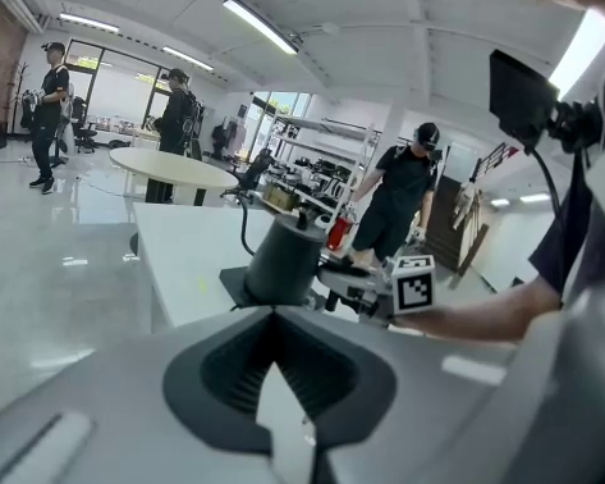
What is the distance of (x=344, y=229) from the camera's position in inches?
116.95

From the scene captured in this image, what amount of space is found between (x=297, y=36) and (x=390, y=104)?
1.90m

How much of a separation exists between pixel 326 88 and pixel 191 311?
13.881ft

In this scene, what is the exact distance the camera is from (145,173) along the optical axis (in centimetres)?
77.7

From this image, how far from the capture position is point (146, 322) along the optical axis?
0.68 meters

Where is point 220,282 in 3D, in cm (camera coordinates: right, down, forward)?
(-16.8, 8.9, 38.2)

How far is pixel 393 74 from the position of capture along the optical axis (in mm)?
2184

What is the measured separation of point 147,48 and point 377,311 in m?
5.69

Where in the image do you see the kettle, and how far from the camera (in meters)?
(284, 259), 0.319 meters

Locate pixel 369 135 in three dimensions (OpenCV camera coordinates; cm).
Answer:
(97.4, -144.9, 242.0)

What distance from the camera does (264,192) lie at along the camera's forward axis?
3494 millimetres

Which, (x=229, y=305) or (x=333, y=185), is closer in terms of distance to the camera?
(x=229, y=305)

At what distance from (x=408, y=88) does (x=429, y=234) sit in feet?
10.92

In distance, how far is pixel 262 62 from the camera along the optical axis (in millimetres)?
2799

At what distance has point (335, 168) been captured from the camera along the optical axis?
9.473 feet

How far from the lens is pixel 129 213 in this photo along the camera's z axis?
156.3 cm

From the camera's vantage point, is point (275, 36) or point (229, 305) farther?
point (275, 36)

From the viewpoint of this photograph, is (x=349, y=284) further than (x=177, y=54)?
No
